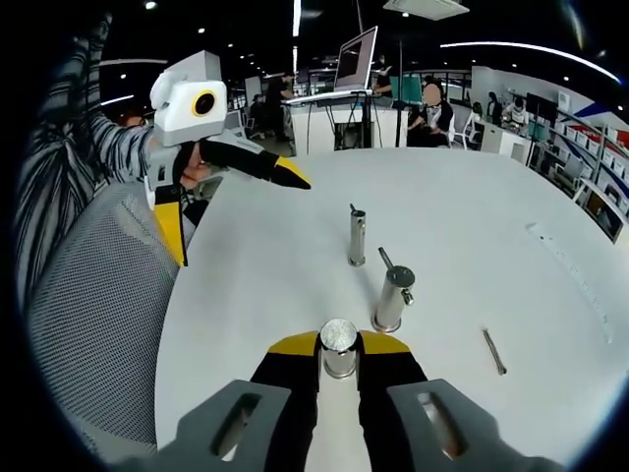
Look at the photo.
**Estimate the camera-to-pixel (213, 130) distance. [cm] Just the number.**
17.2

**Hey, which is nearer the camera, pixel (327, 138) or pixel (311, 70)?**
pixel (327, 138)

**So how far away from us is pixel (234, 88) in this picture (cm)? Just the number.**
339.7

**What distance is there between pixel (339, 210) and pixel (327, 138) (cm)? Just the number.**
188.5

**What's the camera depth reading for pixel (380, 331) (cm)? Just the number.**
16.5

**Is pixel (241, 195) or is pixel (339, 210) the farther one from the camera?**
pixel (241, 195)

